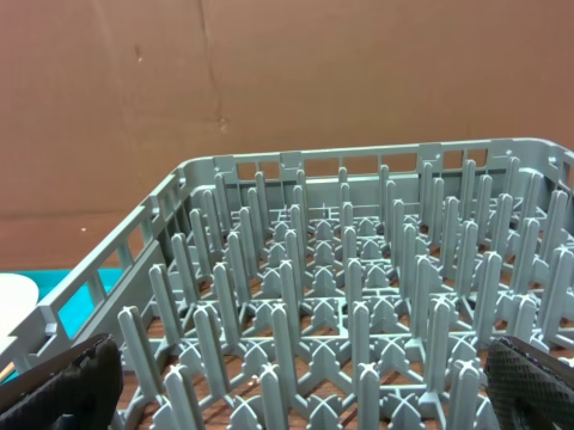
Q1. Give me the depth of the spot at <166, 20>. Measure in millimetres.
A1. About 535 mm.

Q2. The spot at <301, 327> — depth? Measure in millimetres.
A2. About 369 mm.

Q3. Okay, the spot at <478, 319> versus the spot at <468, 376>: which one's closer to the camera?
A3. The spot at <468, 376>.

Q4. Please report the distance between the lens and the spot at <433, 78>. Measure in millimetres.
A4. About 536 mm.

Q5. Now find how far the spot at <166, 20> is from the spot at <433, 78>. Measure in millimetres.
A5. About 378 mm.

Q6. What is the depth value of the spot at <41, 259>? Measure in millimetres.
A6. About 549 mm.

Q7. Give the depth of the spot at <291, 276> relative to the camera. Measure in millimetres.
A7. About 322 mm.

